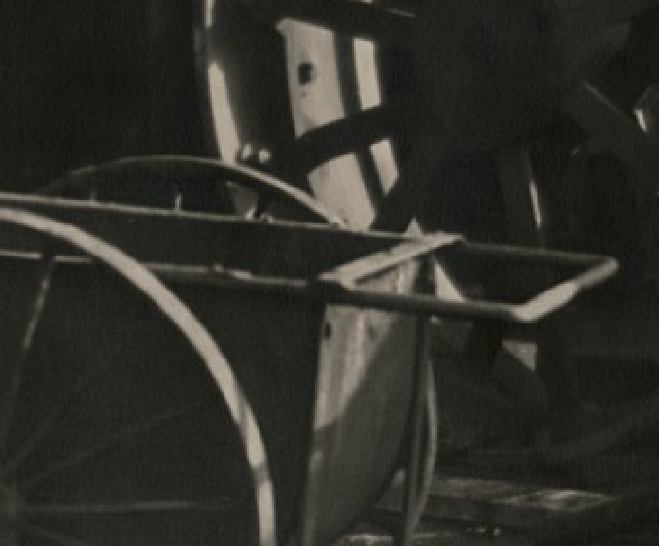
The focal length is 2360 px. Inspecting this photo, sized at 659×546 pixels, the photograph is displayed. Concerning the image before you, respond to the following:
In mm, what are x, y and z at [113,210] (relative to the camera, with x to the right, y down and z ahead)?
(-468, -135, 5109)

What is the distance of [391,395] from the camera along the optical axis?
4.77m

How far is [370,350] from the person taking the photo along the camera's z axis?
461 cm

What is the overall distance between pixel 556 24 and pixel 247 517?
7.29 ft

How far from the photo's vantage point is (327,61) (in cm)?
721

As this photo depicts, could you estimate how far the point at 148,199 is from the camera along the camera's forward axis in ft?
25.8

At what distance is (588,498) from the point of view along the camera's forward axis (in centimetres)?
670

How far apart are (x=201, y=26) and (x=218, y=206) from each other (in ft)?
3.25

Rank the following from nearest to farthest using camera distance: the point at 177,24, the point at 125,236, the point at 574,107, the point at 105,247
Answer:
1. the point at 105,247
2. the point at 125,236
3. the point at 574,107
4. the point at 177,24

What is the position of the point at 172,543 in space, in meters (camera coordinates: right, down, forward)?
(-0.30, 0.52, 4.54)

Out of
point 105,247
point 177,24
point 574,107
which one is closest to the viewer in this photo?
point 105,247

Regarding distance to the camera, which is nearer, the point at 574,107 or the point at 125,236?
the point at 125,236

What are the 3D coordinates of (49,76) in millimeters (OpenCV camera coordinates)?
(-964, -676, 8094)

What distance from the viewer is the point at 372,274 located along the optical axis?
4409 millimetres

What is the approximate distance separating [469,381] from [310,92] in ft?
4.22

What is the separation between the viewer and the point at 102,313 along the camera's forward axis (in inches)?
173

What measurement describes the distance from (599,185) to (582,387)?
0.65m

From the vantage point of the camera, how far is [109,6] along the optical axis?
26.3 ft

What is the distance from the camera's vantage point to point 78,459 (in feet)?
14.5

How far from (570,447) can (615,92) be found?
109cm

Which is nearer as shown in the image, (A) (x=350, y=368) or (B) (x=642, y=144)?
(A) (x=350, y=368)

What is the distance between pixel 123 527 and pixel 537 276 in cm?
206

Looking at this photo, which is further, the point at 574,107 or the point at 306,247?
the point at 574,107
